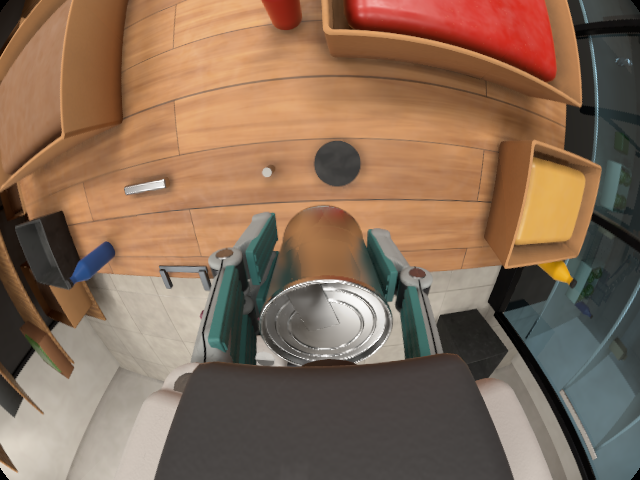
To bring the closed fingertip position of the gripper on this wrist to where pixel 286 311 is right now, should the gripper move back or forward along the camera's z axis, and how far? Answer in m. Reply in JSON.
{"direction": "back", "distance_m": 0.039}

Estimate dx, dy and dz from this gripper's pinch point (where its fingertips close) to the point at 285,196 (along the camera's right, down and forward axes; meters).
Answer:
(-0.081, -0.109, 0.399)

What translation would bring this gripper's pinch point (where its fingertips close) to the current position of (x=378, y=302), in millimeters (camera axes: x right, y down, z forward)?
(22, 16, -40)

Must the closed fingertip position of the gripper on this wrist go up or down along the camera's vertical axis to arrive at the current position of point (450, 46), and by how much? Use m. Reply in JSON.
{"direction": "up", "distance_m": 0.304}

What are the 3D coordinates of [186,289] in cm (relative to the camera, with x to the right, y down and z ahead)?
(-105.7, 39.2, 164.3)

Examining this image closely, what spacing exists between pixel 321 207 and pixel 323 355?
3.60 inches

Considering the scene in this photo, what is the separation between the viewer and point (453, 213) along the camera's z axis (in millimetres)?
548

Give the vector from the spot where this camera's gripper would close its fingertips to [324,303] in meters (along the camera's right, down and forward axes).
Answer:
(0.000, 0.015, -0.043)

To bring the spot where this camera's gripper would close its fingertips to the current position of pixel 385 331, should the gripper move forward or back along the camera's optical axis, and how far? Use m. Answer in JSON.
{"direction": "back", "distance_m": 0.034}

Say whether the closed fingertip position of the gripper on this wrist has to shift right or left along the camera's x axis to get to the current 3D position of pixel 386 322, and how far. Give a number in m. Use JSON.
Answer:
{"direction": "right", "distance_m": 0.027}

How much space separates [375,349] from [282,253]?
2.63 inches

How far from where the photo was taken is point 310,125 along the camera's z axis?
461 mm

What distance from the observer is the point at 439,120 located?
0.45 metres

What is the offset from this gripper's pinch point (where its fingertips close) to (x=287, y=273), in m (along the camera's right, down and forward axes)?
(-0.015, 0.004, -0.037)

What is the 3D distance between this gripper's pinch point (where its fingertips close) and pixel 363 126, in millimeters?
424

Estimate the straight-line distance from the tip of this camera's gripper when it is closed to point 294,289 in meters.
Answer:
0.05

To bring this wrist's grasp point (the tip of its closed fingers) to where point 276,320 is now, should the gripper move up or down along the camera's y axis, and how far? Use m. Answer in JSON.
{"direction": "down", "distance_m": 0.024}

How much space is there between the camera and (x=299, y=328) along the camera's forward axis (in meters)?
0.10

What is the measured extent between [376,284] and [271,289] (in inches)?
1.74

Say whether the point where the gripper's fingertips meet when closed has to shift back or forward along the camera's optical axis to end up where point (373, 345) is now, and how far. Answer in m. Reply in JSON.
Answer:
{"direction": "back", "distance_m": 0.028}
